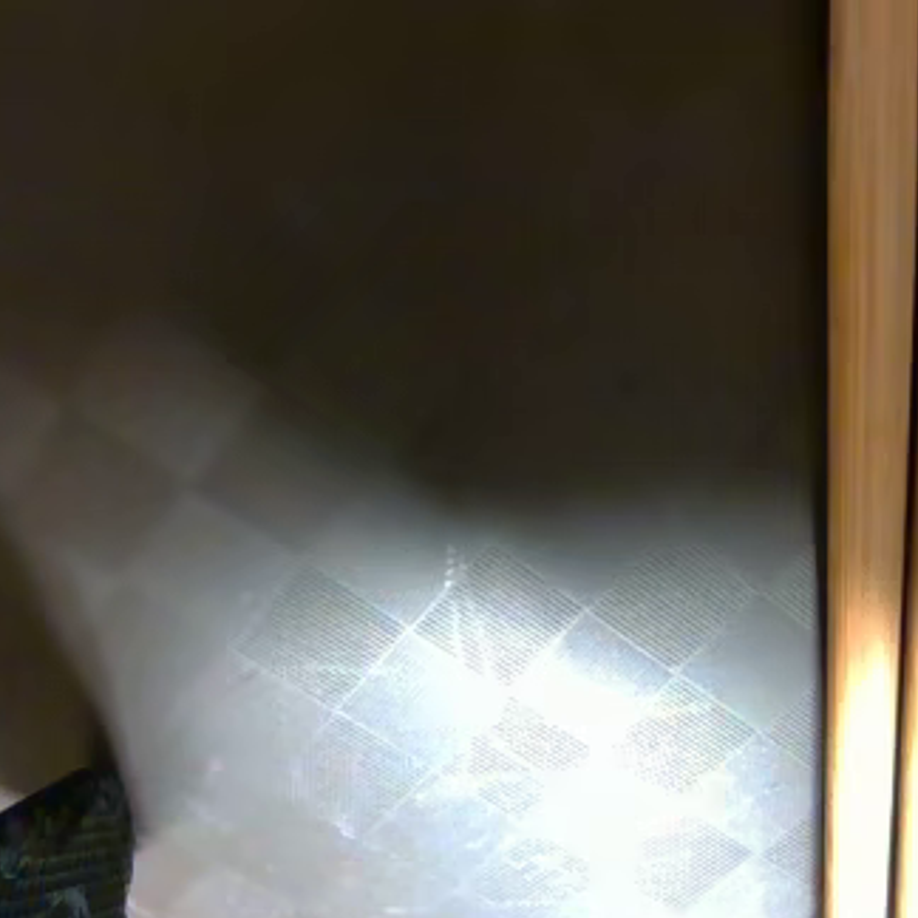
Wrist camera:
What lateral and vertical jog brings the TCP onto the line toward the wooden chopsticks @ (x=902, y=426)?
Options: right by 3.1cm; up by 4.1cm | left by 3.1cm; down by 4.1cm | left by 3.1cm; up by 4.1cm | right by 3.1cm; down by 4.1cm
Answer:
right by 3.1cm; up by 4.1cm
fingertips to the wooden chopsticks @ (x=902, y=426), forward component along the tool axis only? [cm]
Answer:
1.3cm
